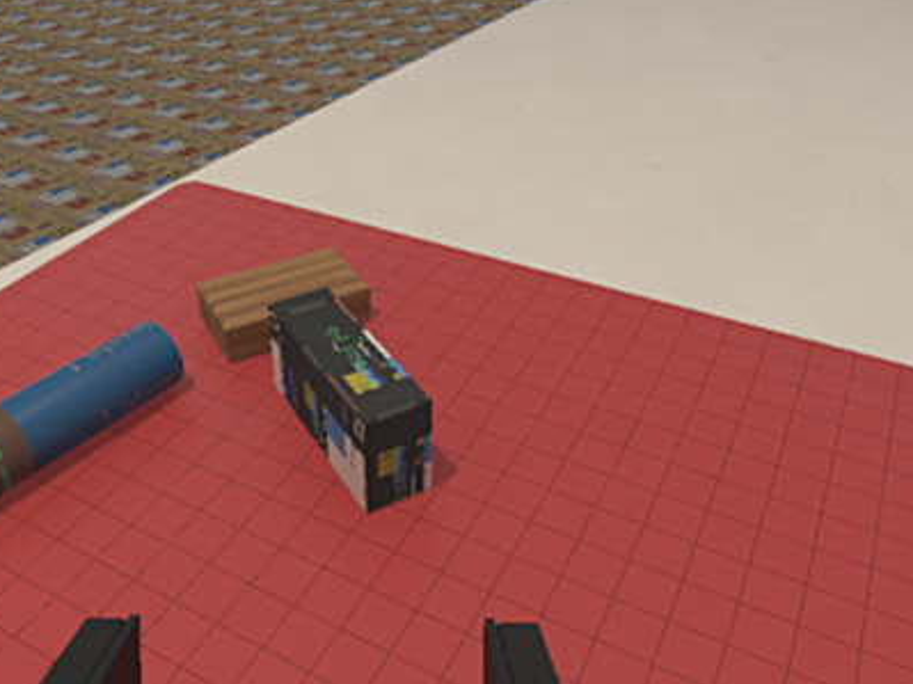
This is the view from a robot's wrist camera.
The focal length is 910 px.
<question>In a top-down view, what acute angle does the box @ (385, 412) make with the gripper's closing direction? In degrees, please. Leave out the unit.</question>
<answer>61</answer>
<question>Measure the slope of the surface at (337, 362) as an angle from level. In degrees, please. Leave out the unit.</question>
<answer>1</answer>
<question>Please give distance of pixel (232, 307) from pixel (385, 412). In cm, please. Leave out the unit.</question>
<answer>8.5</answer>
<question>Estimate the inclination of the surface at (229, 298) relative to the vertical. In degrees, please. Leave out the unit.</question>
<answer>90</answer>
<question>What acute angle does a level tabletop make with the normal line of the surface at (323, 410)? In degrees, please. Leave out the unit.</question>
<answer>0</answer>
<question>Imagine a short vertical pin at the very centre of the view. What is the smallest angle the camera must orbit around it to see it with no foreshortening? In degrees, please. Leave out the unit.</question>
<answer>36</answer>
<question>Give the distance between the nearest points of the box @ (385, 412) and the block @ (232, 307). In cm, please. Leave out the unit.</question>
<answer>1.7</answer>
